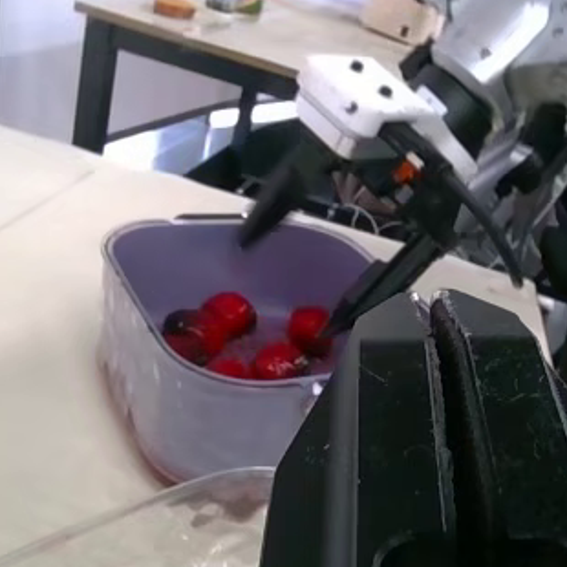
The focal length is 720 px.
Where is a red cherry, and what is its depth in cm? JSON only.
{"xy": [308, 320], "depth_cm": 38.6}
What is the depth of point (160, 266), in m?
0.393
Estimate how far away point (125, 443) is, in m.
0.335
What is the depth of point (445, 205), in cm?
32.5
